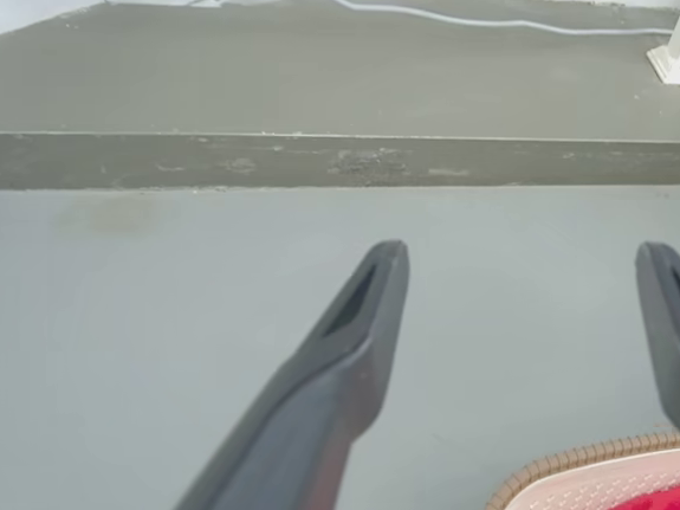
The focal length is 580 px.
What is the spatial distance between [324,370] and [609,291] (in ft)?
1.856

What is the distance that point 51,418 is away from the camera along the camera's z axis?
1.755 ft

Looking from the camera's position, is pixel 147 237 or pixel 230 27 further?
pixel 230 27

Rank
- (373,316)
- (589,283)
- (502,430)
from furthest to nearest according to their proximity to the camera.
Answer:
(589,283) > (502,430) > (373,316)

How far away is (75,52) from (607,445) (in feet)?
2.237

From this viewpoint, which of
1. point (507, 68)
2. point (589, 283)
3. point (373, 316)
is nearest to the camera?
point (373, 316)

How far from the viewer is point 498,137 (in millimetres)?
622

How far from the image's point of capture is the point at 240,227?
64.8 centimetres

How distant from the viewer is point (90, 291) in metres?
0.609

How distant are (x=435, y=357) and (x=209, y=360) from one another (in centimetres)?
19.7

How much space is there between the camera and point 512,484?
0.326 metres

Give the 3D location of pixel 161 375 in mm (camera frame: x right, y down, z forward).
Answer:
(-146, 102, 552)

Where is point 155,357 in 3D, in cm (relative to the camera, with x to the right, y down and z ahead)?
(-15.4, 8.8, 56.2)

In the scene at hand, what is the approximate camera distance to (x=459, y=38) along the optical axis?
2.448 ft

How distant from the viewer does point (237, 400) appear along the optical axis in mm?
534

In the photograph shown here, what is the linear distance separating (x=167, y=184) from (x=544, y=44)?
1.638 feet

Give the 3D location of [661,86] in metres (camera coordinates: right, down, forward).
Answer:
(0.413, -0.222, 0.679)

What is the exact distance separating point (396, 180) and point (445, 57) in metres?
0.185

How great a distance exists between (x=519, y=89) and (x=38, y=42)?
0.546 m

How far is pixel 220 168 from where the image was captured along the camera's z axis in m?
0.660

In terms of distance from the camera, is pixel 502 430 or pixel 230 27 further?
pixel 230 27

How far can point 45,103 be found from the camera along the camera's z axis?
0.662 m

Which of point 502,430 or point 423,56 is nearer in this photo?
point 502,430
